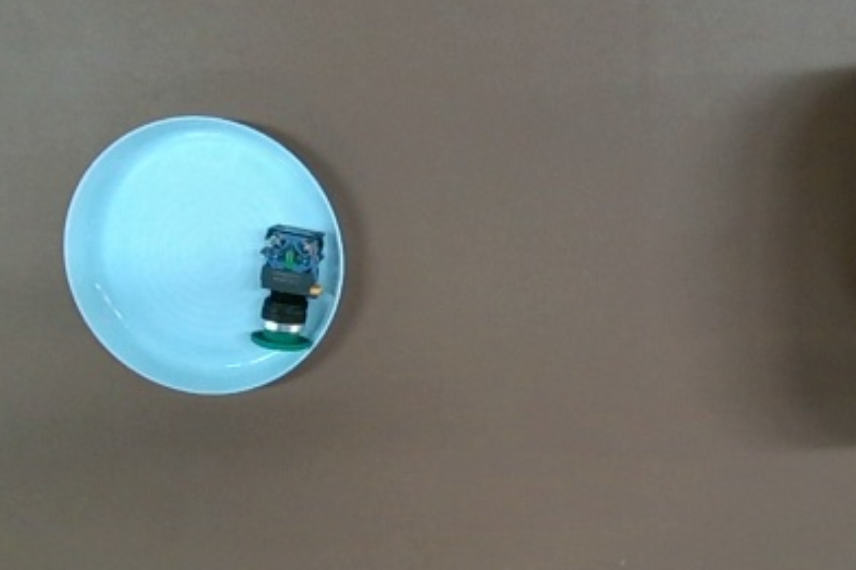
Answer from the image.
Q: how wide the light blue plate at [173, 208] is? Give it in millimeters.
A: 185 millimetres wide.
Q: What's the depth of the light blue plate at [173, 208] in this frame? Give it in millimeters.
A: Roughly 566 millimetres.
